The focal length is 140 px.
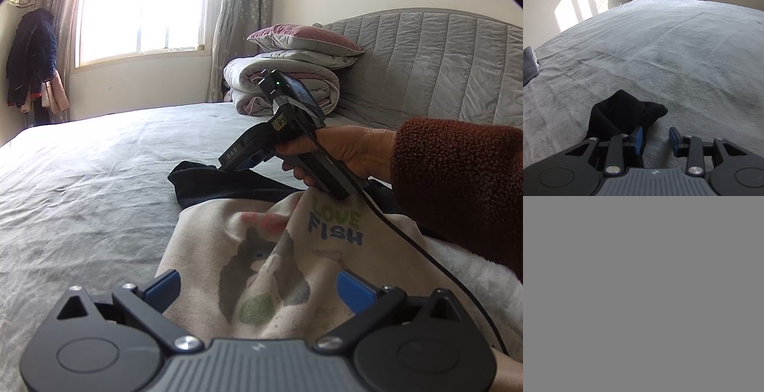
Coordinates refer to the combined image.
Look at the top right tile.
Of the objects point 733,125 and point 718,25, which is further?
point 718,25

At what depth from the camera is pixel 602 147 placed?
0.273 feet

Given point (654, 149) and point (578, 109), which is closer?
point (654, 149)

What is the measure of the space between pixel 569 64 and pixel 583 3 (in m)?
1.67

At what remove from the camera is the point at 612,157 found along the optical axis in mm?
68

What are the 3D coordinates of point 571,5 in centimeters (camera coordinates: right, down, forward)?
(-95.4, -116.1, 134.4)

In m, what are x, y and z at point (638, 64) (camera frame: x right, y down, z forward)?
(-0.012, -0.071, 0.294)

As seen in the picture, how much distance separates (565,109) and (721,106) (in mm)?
264

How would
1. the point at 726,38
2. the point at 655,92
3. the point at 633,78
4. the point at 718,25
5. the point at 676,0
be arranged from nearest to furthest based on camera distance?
the point at 655,92, the point at 633,78, the point at 726,38, the point at 718,25, the point at 676,0

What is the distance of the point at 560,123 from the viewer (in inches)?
8.45

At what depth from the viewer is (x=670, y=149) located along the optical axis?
152 millimetres

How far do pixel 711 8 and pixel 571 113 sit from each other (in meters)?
0.86

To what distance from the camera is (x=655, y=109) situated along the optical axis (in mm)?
166

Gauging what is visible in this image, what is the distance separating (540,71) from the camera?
1.413 feet

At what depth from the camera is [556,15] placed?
4.135 ft

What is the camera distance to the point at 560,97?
0.891 ft

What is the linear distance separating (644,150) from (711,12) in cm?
70.5
